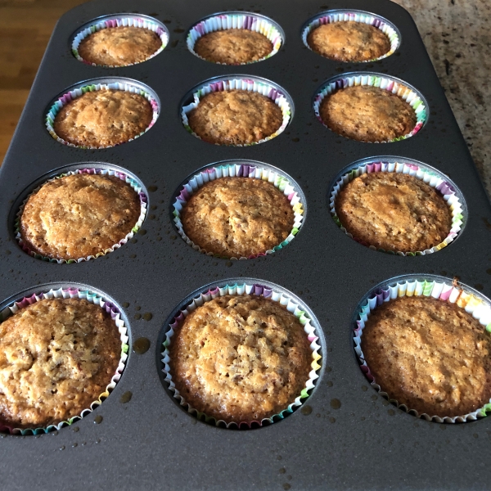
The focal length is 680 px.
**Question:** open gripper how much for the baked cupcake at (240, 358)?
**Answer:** Around 0.060 m

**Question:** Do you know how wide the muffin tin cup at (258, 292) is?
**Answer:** Around 0.070 m

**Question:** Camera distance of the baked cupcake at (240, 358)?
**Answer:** Around 0.288 m

